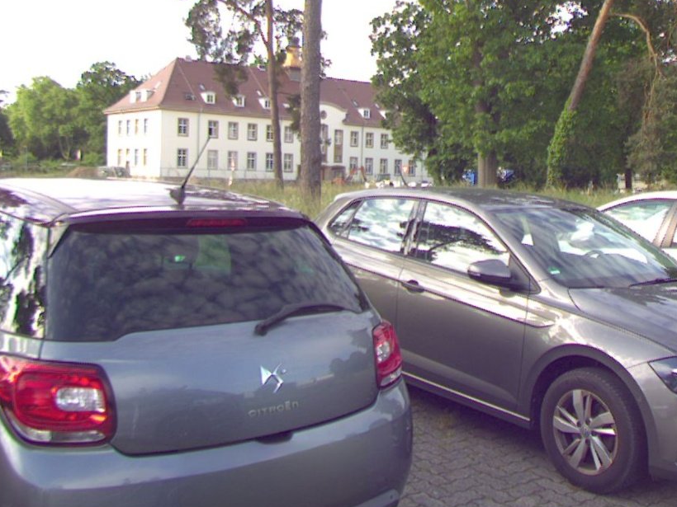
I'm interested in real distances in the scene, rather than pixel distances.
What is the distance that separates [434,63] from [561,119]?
302 inches

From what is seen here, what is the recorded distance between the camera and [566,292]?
440 centimetres

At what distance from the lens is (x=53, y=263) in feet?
8.86

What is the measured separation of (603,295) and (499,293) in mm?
633

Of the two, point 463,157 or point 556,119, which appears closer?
point 556,119

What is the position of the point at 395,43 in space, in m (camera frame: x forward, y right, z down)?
(67.53, 4.81, -16.98)

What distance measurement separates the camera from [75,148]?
54133 mm

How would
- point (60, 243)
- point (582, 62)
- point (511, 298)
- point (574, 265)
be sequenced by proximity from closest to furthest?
point (60, 243) → point (511, 298) → point (574, 265) → point (582, 62)

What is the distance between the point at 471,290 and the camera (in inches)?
192

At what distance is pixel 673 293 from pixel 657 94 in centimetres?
3556

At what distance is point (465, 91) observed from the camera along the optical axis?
42.1m

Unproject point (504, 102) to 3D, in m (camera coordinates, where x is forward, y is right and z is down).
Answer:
(43.26, 9.02, -7.84)

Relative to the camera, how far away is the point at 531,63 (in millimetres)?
39260

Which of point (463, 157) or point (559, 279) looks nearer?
point (559, 279)

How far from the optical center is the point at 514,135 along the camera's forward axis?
40.7m

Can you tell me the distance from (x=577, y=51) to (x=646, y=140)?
569cm

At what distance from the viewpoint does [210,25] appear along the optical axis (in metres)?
52.7

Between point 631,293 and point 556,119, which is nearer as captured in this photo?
point 631,293

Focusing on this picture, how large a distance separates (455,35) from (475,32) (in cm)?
204

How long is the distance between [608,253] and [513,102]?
143ft

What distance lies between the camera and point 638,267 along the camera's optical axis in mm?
4791

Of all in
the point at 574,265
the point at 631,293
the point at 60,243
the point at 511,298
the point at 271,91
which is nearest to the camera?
the point at 60,243

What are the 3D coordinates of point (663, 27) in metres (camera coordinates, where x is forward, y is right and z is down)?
(39.04, 16.14, -10.75)
